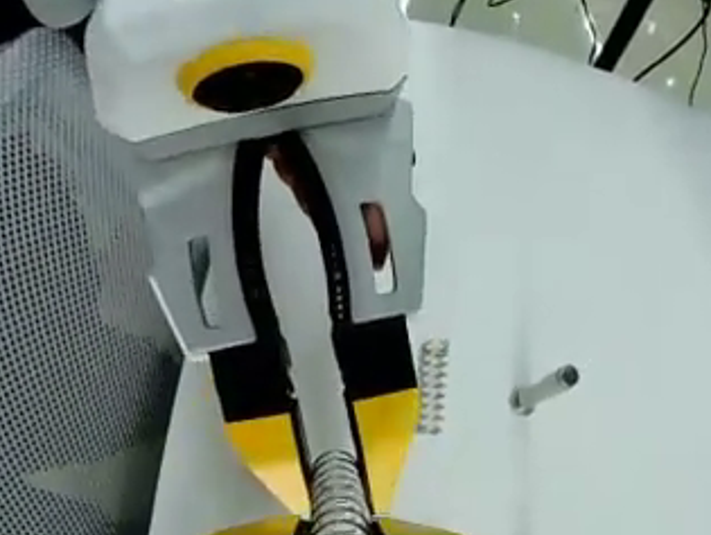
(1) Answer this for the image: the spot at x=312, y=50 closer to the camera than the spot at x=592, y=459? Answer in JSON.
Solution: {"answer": true}
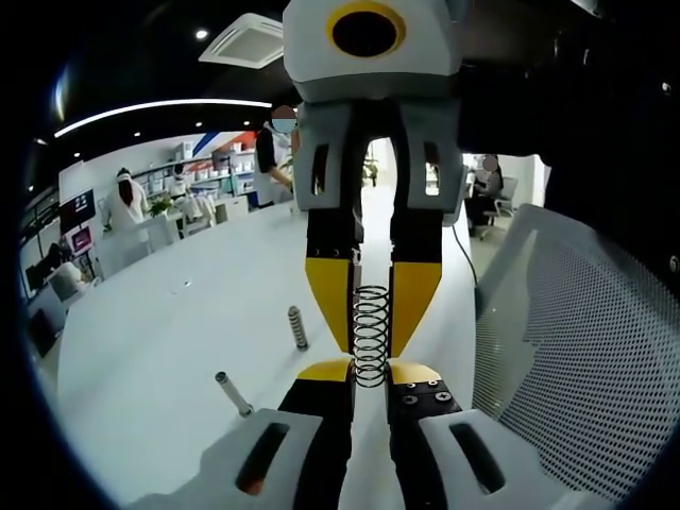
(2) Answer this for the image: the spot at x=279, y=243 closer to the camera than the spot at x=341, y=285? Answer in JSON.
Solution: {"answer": false}
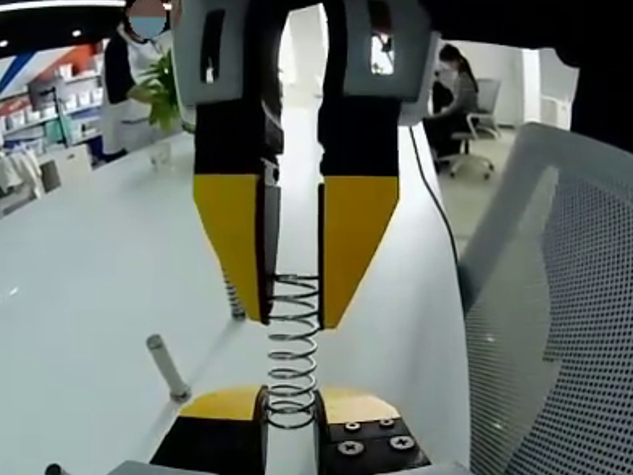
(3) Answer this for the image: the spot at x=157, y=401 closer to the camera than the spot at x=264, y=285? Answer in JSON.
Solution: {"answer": false}
